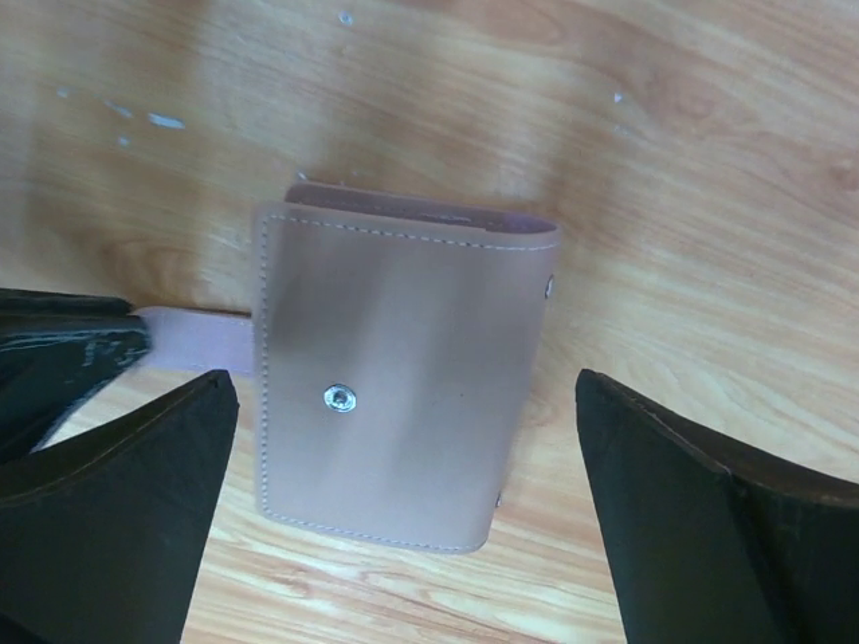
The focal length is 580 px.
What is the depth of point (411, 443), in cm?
16.8
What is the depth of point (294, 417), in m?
0.168
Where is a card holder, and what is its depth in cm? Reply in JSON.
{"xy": [404, 282], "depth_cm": 14.6}
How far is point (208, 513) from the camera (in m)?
0.130
